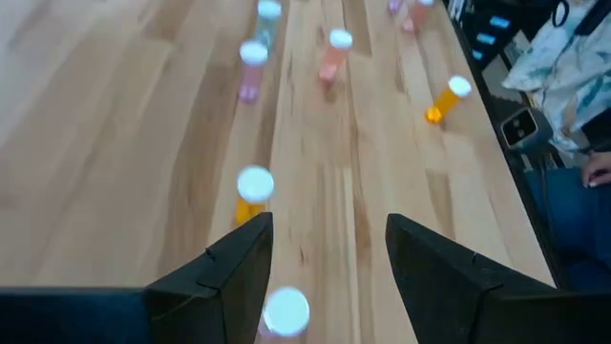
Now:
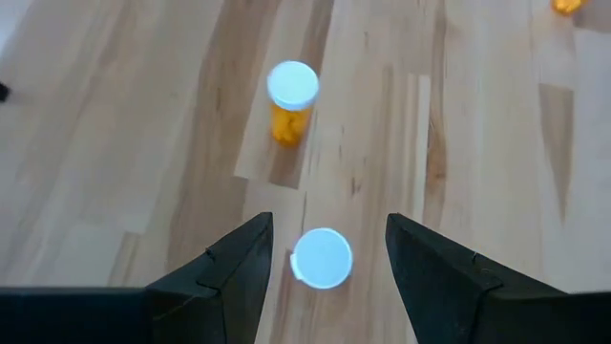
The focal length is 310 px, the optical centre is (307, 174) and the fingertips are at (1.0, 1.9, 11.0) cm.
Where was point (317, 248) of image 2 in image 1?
[284, 302]
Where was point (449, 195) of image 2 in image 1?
[374, 259]
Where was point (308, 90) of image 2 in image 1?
[266, 186]
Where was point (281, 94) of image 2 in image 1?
[247, 191]
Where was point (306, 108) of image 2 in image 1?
[264, 200]
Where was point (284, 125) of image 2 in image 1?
[246, 212]
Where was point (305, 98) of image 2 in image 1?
[263, 193]
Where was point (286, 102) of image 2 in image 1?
[250, 196]
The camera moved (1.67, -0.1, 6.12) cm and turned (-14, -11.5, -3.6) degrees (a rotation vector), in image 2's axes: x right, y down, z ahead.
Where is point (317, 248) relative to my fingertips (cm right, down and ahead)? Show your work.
Same point in image 1: (284, 302)
Lens distortion: small, but the parallax is too slight for a reliable depth
Depth by eye ≈ 15.4 cm
Right of the camera = (x - centre x) * depth / focal length = (317 - 307) * 15.4 / 310 = 0.5 cm
Down from the camera = (y - centre y) * depth / focal length = (248 - 174) * 15.4 / 310 = 3.7 cm
Offset = (right, down, depth) - fingertips = (0.5, 3.7, 15.4) - (1.0, 1.9, 11.0) = (-0.5, 1.8, 4.4) cm
If I closed now, would that point be between the fingertips? no
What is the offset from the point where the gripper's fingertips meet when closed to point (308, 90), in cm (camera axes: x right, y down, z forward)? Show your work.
Same point in image 1: (266, 186)
Lens distortion: small
With the camera's turn undone = (266, 186) rotated by (14, 11.5, 3.6) degrees = (330, 109)
Parallax in x = 330 - 308 = 22 px
Pixels from centre = 330 - 307 = 23 px
Depth = (focal length * move right - pixels from centre * move ahead) / parallax = (310 * 1.67 - 23 * 6.12) / 22 = (517.7 - 140.76) / 22 = 376.94 / 22 = 17.1 cm
Right of the camera = (x - centre x) * depth / focal length = (308 - 307) * 17.1 / 310 = 0.1 cm
Down from the camera = (y - centre y) * depth / focal length = (90 - 174) * 17.1 / 310 = -4.6 cm
Offset = (right, down, depth) - fingertips = (0.1, -4.6, 17.1) - (1.0, 1.9, 11.0) = (-0.9, -6.5, 6.1) cm
If I closed now, would that point be between the fingertips? no
